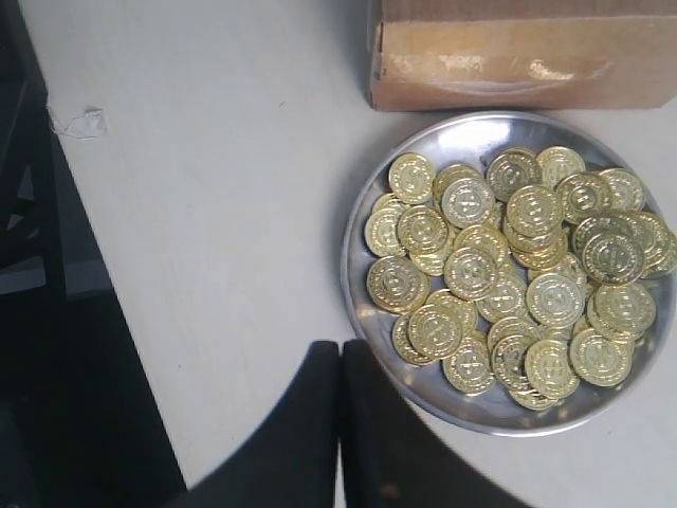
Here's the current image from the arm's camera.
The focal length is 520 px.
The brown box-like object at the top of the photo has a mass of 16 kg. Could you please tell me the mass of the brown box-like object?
16 kg
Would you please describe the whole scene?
A shiny metal plate holding many gold-coloured coins sits on a pale surface, with a brown box-like object just above it. Dark gripper fingers reach in from the bottom, and a dark area lies beyond the surface's edge on the left.
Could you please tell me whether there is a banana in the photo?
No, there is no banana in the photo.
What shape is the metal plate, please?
Round
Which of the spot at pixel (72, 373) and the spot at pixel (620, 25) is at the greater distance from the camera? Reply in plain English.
the spot at pixel (72, 373)
